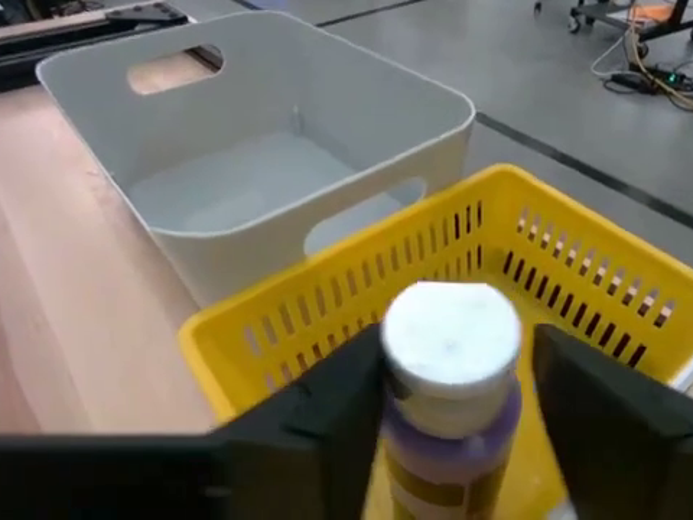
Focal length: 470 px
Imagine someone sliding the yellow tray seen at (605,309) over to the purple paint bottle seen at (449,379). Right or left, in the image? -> left
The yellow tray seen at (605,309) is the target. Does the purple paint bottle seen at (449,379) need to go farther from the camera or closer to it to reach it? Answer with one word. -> farther
